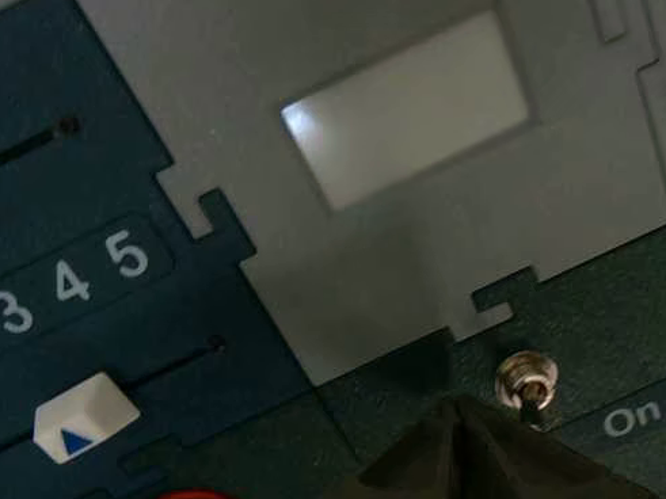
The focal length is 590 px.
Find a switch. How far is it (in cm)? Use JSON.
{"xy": [91, 411], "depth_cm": 12.9}
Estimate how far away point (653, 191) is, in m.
0.14
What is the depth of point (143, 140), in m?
0.12
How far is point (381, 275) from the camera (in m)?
0.14
